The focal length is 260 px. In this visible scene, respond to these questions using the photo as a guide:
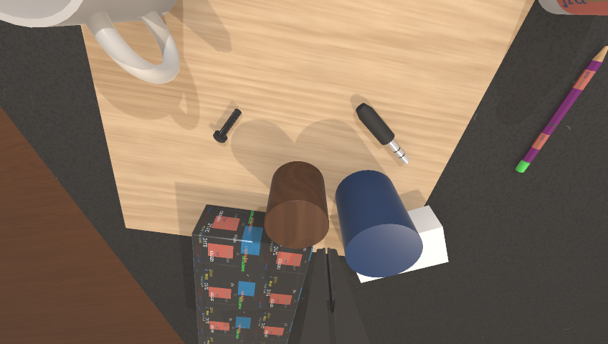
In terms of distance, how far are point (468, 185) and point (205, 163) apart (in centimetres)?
25.0

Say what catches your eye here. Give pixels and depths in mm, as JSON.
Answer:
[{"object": "bolt", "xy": [226, 127], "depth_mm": 214}, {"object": "cylinder", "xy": [297, 206], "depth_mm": 192}, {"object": "box", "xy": [244, 279], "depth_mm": 260}, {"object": "pencil", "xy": [562, 109], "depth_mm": 210}, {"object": "plug", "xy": [380, 130], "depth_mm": 210}]

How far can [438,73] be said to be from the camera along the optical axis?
20.0 centimetres

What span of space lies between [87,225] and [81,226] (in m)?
0.031

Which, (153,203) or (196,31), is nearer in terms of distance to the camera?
(196,31)

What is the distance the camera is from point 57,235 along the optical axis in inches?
54.02

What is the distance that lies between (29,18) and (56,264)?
1.975m

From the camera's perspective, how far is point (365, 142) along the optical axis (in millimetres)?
230

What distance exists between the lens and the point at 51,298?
1.654m

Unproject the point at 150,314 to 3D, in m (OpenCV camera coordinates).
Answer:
(-1.015, 0.939, 1.746)

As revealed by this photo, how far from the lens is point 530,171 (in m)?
0.247

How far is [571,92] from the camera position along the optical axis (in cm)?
20.5

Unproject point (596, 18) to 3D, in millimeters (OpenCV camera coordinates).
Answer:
(202, -106, 183)

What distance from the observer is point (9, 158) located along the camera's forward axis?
1.136 meters

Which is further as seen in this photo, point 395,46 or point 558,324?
point 558,324

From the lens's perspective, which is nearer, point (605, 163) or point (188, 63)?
point (188, 63)

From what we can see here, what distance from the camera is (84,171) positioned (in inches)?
9.71

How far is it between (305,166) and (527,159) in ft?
0.645
